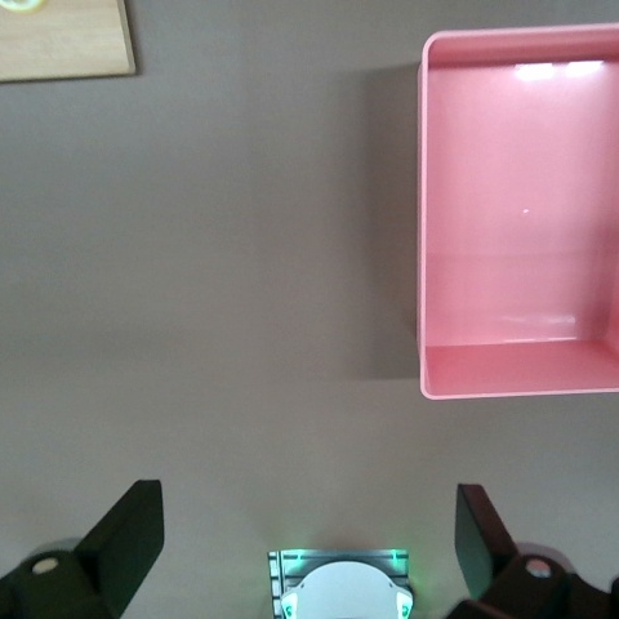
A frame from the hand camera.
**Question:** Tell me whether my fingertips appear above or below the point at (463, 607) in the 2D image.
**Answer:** Above.

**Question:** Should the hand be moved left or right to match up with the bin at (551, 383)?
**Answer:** Right.

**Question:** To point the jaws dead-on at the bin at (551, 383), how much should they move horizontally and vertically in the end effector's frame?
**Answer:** Right by 0.215 m and down by 0.049 m.

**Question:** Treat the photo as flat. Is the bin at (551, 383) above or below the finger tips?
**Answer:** Above.

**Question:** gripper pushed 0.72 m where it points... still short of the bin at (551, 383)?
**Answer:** No.

